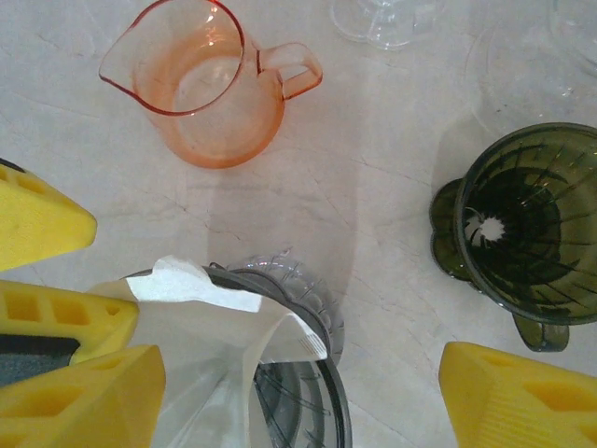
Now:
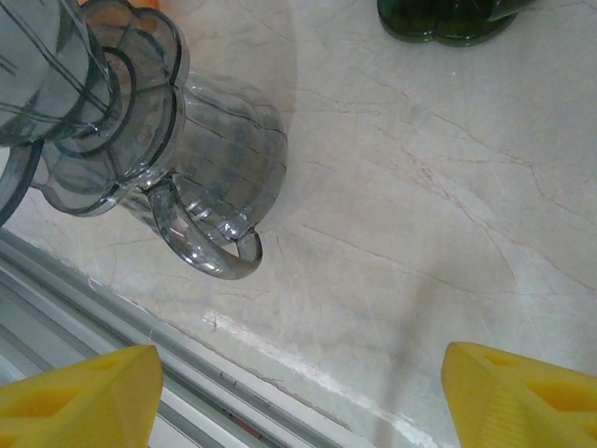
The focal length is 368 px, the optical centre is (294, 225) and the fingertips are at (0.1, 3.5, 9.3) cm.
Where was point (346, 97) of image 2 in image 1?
[390, 297]
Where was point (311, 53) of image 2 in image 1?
[367, 246]
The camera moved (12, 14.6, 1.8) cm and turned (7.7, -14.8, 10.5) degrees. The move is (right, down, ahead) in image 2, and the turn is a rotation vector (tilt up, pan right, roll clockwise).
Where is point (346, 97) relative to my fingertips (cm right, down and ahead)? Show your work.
Match in image 1: (390, 297)
Lens distortion: small
Corrected for the turn = (390, 297) rotated by (-7.7, 14.8, -10.5) degrees = (526, 330)
Parallax in y = 330 - 97 = 233 px
Pixels from centre = 330 - 225 = 105 px
Depth = (focal length * move down - pixels from centre * move ahead) / parallax = (368 * 14.6 - 105 * 1.8) / 233 = (5372.8 - 189) / 233 = 5183.8 / 233 = 22.2 cm
Right of the camera = (x - centre x) * depth / focal length = (346 - 294) * 22.2 / 368 = 3.1 cm
Down from the camera = (y - centre y) * depth / focal length = (97 - 225) * 22.2 / 368 = -7.7 cm
From the fingertips = (right, down, depth) - fingertips = (3.1, -7.7, 22.2) - (0.1, 3.5, 9.3) = (3.0, -11.2, 12.9) cm
Would closing now pinch that exact spot? no
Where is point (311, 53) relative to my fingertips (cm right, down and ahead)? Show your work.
Match in image 1: (367, 246)
Lens distortion: small
Corrected for the turn = (367, 246) rotated by (-7.7, 14.8, -10.5) degrees = (483, 276)
Parallax in y = 276 - 53 = 223 px
Pixels from centre = 276 - 225 = 51 px
Depth = (focal length * move down - pixels from centre * move ahead) / parallax = (368 * 14.6 - 51 * 1.8) / 223 = (5372.8 - 91.8) / 223 = 5281 / 223 = 23.7 cm
Right of the camera = (x - centre x) * depth / focal length = (311 - 294) * 23.7 / 368 = 1.1 cm
Down from the camera = (y - centre y) * depth / focal length = (53 - 225) * 23.7 / 368 = -11.1 cm
From the fingertips = (right, down, depth) - fingertips = (1.1, -11.1, 23.7) - (0.1, 3.5, 9.3) = (1.0, -14.6, 14.4) cm
Would closing now pinch that exact spot? no
